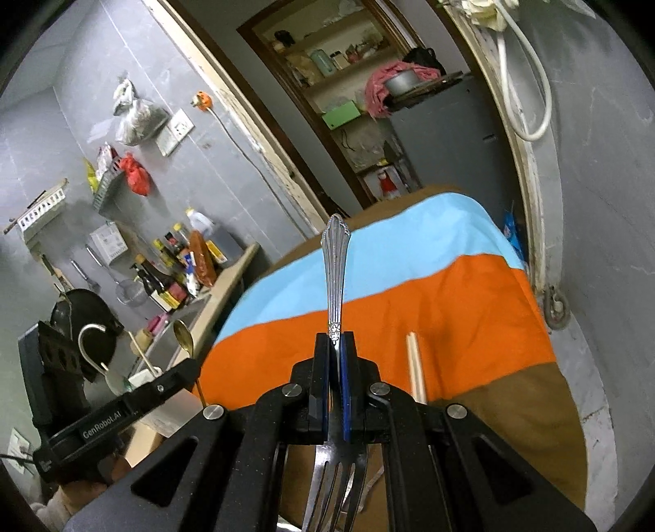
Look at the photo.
Measured from the camera, pixel column 230, row 76 is 0.55 m away.
The camera's distance to pixel column 322, row 102 comes out to 1.60 m.
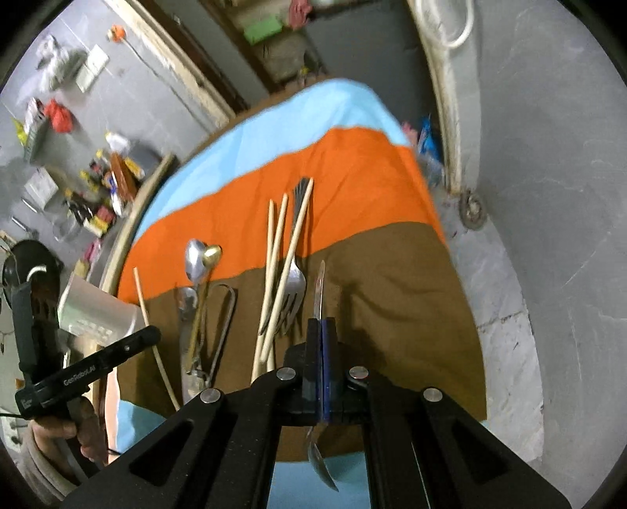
Measured from the camera, pixel column 186, row 171 is 0.40 m away.
The camera's distance to pixel column 297, row 375 comes out to 0.08 m.
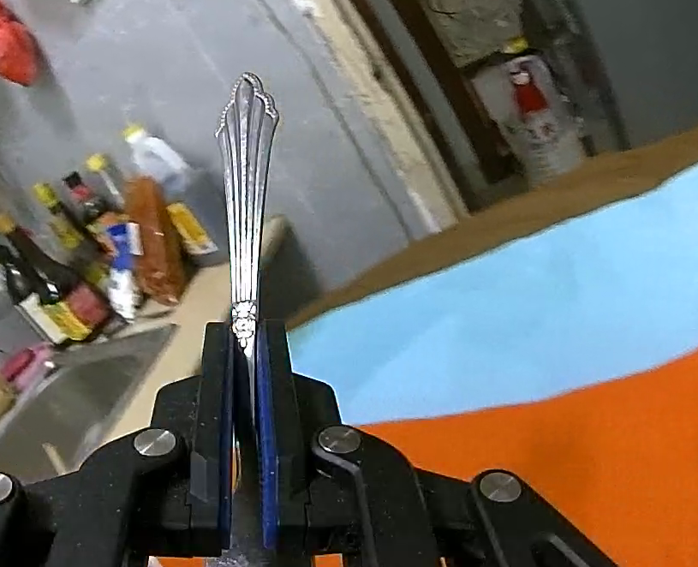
Measured from the camera, pixel column 238, row 170 is 0.12 m away.
The camera's distance to pixel column 174, row 172 comes out to 0.73 m.
